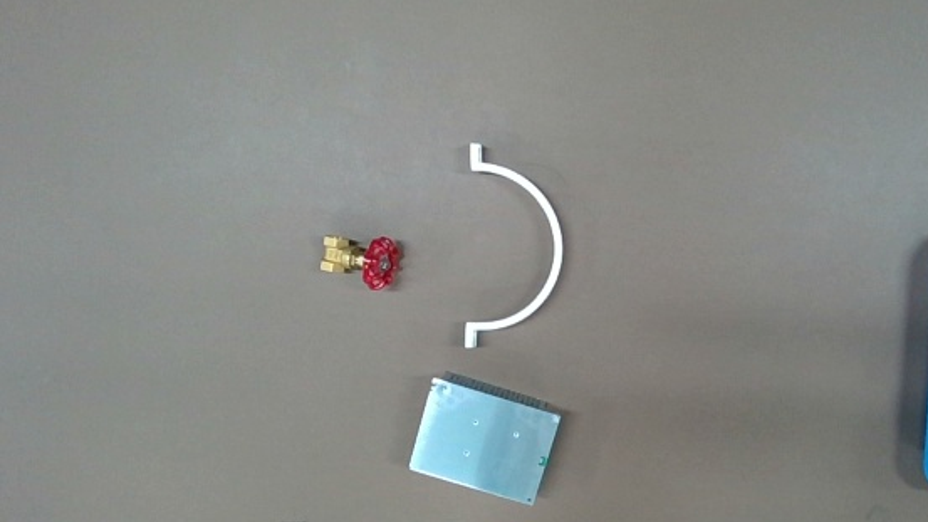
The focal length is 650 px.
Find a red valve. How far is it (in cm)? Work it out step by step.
Location: (381, 257)
Opposite edges: (381, 237), (381, 289)
Size in the image = 289 - 237 = 52 px
Actual size ≈ 5.0 cm
Depth = focal length · actual size / size in the image = 650 · 5.0 / 52 = 62.5 cm
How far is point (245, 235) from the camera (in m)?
0.66
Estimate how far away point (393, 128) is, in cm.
63.6
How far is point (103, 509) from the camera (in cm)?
69.9
